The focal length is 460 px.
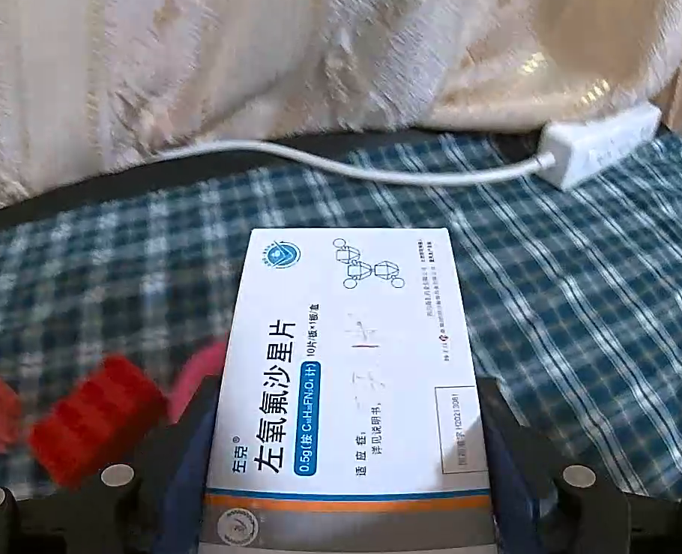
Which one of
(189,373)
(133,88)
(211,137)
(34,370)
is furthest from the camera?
(211,137)

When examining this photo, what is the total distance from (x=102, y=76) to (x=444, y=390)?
0.30 meters

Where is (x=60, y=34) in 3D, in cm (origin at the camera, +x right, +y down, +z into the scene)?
(-19.2, -16.3, 24.0)

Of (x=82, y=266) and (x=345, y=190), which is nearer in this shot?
(x=82, y=266)

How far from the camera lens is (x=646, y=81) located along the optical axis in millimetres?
260

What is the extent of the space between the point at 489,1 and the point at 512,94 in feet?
0.27

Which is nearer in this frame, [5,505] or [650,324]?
[5,505]

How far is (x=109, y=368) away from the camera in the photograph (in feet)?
0.61

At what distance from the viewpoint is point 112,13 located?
0.793 feet

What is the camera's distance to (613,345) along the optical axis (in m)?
0.21

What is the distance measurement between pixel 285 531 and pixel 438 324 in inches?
2.59

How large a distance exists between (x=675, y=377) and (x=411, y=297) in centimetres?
18.1

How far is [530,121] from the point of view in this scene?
1.040ft

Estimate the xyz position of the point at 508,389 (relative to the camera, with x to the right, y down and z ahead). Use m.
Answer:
(0.078, 0.053, 0.201)

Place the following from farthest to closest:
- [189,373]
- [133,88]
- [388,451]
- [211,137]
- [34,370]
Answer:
[211,137], [133,88], [34,370], [189,373], [388,451]

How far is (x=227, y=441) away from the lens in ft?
0.33

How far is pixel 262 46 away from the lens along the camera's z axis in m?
0.27

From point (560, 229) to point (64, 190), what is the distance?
377 millimetres

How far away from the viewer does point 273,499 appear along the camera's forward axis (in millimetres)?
92

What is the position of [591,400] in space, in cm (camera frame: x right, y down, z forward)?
(12.0, 6.0, 19.3)

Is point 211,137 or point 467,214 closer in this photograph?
point 467,214

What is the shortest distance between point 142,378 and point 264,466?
0.11 m

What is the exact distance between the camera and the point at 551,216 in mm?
295
